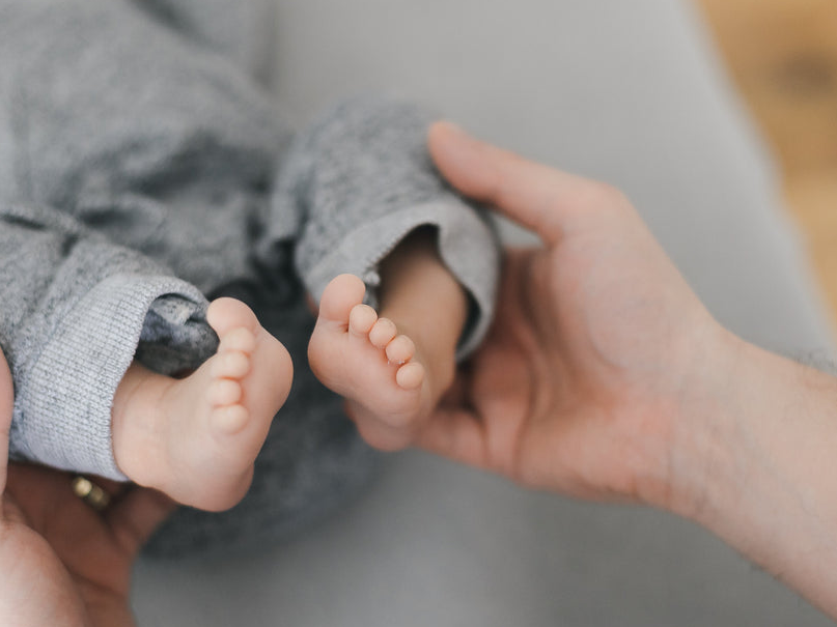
Tell me the distance from the camera to the knit cuff at column 102, row 366.
Answer:
Estimated at 10.9 inches.
What's the end-to-end length of the knit cuff at column 102, row 366?
Answer:
2.8 inches, roughly.
